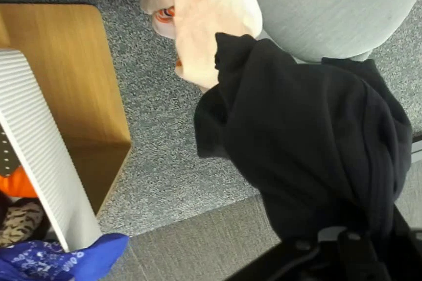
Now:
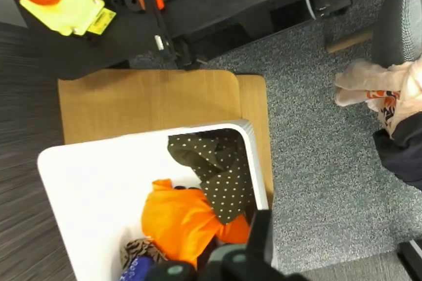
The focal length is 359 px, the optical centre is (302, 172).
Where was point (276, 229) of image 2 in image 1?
[141, 181]
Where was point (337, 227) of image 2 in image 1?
[208, 173]
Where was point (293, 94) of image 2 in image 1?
[137, 28]
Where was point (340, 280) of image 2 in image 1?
[219, 225]
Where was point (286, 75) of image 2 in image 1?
[125, 5]
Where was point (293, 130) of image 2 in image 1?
[144, 70]
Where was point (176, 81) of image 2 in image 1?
out of view
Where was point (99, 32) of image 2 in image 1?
out of view
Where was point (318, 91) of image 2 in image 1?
hidden
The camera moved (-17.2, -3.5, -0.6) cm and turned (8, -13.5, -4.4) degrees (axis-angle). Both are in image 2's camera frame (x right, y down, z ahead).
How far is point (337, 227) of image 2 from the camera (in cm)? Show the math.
Same point in image 1: (208, 173)
Lens distortion: small
Corrected for the turn = (208, 173) rotated by (-8, 13.5, 4.4) degrees = (293, 219)
Parallax in x = 293 - 337 = -44 px
Pixels from centre = 293 - 302 = -9 px
Depth = (focal length * move right - pixels from centre * move ahead) / parallax = (359 * (-17.2) - (-9) * (-0.6)) / (-44) = (-6174.8 - 5.4) / (-44) = -6180.2 / (-44) = 140.5 cm
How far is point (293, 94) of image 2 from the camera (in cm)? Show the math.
Same point in image 1: (137, 28)
Lens distortion: small
Corrected for the turn = (137, 28) rotated by (-8, 13.5, 4.4) degrees = (244, 84)
Parallax in x = 244 - 293 = -49 px
Pixels from centre = 244 - 302 = -58 px
Depth = (focal length * move right - pixels from centre * move ahead) / parallax = (359 * (-17.2) - (-58) * (-0.6)) / (-49) = (-6174.8 - 34.8) / (-49) = -6209.6 / (-49) = 126.7 cm
